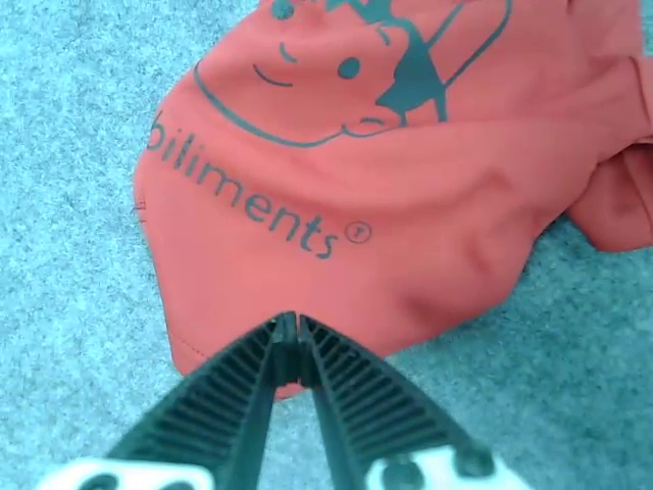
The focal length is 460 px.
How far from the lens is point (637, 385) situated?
0.627ft

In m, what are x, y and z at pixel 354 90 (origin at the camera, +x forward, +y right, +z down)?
(0.183, 0.012, -0.061)

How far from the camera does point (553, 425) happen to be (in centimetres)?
19.2

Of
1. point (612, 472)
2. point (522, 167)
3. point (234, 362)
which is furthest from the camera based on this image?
point (612, 472)

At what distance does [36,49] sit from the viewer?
0.750ft

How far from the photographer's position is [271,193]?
0.616 feet

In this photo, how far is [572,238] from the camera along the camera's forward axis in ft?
0.650

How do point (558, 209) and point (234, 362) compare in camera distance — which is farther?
point (558, 209)

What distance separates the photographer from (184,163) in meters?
0.190

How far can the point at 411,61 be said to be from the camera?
17.7 cm

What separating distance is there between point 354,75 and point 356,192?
0.149ft

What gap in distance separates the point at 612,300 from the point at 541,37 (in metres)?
0.111

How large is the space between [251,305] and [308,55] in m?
0.101

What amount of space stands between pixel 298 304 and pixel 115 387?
0.094 metres

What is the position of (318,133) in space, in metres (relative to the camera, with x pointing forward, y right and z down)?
(0.188, -0.002, -0.046)

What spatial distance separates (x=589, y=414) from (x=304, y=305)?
0.126 metres

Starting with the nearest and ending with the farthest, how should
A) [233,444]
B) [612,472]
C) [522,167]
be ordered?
1. [233,444]
2. [522,167]
3. [612,472]

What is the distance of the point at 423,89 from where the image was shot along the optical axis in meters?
0.185

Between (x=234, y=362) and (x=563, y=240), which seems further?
(x=563, y=240)

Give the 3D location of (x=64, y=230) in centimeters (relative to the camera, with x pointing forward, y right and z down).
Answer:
(21.8, -12.3, -0.7)

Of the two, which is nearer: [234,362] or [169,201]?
[234,362]

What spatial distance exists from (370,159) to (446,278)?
55mm

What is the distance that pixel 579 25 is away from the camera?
0.195 metres
